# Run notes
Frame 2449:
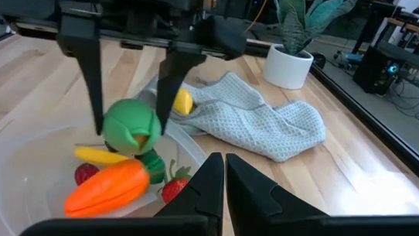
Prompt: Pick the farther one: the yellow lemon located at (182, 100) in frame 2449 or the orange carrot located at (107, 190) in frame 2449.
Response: Of the yellow lemon located at (182, 100) in frame 2449 and the orange carrot located at (107, 190) in frame 2449, the one sitting further away is the yellow lemon.

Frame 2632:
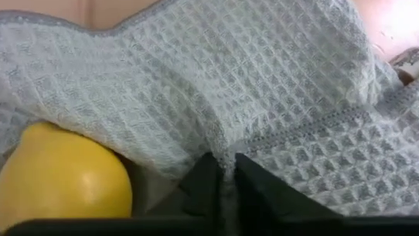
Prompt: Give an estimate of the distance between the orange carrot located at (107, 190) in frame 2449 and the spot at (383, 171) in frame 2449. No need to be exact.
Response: As the crow flies, the orange carrot located at (107, 190) in frame 2449 to the spot at (383, 171) in frame 2449 is 38 cm.

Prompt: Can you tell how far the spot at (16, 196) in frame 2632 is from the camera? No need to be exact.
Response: The range from the camera to the spot at (16, 196) in frame 2632 is 8 cm.

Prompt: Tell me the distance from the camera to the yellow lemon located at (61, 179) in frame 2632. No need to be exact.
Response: The depth of the yellow lemon located at (61, 179) in frame 2632 is 9 cm.

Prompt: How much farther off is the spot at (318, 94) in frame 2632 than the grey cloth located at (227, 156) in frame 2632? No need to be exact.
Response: The distance from the camera to the spot at (318, 94) in frame 2632 exceeds that to the grey cloth located at (227, 156) in frame 2632 by 2 cm.

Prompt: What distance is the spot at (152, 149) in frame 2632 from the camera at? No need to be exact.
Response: The distance between the lens and the spot at (152, 149) in frame 2632 is 11 cm.

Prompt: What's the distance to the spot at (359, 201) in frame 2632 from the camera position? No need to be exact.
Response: The spot at (359, 201) in frame 2632 appears at a camera distance of 10 cm.

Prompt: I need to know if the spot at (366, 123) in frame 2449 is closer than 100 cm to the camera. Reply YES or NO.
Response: YES

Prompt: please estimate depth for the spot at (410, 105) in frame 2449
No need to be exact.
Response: Measured from the camera, the spot at (410, 105) in frame 2449 is 316 cm away.

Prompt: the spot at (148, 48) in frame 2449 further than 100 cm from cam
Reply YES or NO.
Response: NO

